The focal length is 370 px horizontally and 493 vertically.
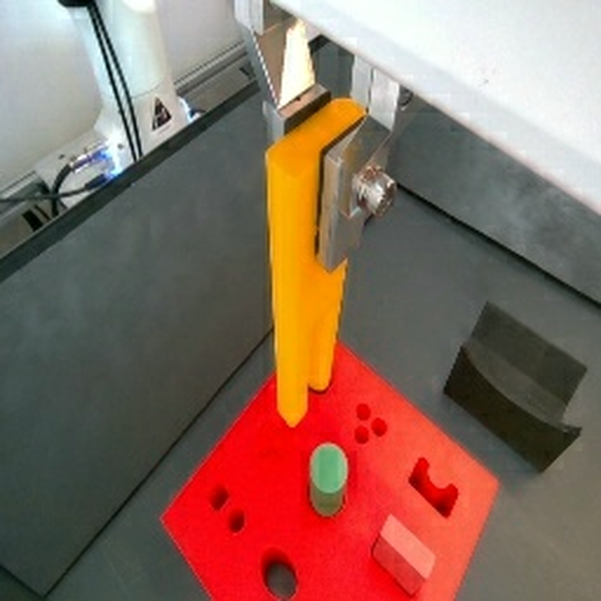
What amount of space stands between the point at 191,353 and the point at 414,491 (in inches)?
10.66

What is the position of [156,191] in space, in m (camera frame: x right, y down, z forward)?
(-0.159, -0.097, 0.423)

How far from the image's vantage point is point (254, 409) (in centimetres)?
39.6

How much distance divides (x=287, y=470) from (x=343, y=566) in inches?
3.25

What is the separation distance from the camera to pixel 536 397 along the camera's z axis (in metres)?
0.437

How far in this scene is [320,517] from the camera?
1.116ft

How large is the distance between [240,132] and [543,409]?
450mm

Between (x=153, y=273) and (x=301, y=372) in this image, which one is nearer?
(x=301, y=372)

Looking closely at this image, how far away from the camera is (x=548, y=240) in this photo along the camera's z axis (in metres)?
0.529

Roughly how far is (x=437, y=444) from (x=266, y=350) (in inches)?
8.95

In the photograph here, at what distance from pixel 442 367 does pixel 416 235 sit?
185 mm

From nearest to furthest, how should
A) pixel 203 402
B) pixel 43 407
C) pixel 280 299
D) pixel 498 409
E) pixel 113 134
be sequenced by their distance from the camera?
pixel 280 299 < pixel 43 407 < pixel 498 409 < pixel 203 402 < pixel 113 134

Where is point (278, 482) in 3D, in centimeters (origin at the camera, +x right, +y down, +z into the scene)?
(-1.5, 13.1, 35.8)

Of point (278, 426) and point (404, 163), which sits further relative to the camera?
point (404, 163)

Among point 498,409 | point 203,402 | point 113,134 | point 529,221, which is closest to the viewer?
point 498,409

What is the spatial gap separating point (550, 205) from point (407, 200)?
20.6cm

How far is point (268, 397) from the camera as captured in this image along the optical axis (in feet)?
1.321

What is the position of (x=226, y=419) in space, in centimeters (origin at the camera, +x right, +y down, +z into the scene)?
(-8.1, 10.6, 44.6)

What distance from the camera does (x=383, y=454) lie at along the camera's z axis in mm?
367

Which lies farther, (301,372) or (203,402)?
(203,402)

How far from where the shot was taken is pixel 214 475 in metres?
0.364

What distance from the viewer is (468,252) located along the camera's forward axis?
0.566m

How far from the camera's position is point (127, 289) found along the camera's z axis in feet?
1.326
